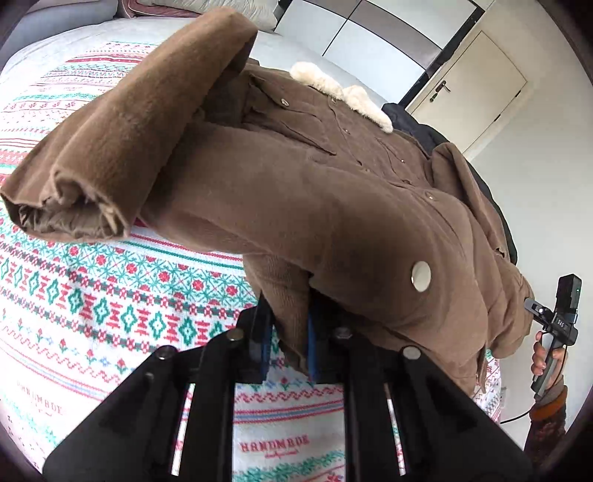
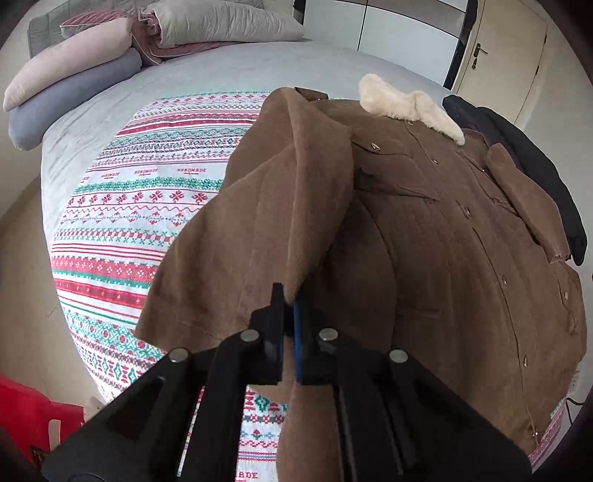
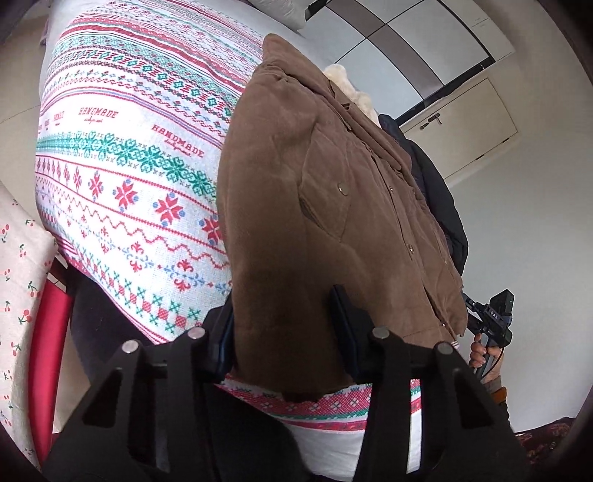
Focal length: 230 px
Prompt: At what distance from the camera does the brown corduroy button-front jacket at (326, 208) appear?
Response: Somewhere near 17 centimeters.

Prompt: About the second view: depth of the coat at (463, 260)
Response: Around 19 centimeters.

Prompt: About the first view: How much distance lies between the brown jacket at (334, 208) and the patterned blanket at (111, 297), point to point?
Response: Around 13 centimeters.

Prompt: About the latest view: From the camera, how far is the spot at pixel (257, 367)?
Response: Estimated at 8 centimeters.

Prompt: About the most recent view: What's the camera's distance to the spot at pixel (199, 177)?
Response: Estimated at 13 centimeters.

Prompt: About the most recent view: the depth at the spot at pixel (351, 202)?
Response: I'd estimate 20 centimeters.

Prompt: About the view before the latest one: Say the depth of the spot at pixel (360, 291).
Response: Estimated at 16 centimeters.

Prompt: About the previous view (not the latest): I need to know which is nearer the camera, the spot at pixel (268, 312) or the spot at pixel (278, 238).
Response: It's the spot at pixel (268, 312).

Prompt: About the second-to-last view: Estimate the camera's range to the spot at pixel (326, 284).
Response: The camera is 15 centimeters from the spot at pixel (326, 284).

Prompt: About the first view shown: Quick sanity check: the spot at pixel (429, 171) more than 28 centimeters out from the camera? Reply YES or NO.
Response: YES.

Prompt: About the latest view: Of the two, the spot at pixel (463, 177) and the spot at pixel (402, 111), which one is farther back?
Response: That's the spot at pixel (463, 177).

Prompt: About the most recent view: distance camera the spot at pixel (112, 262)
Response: Somewhere near 9 centimeters.

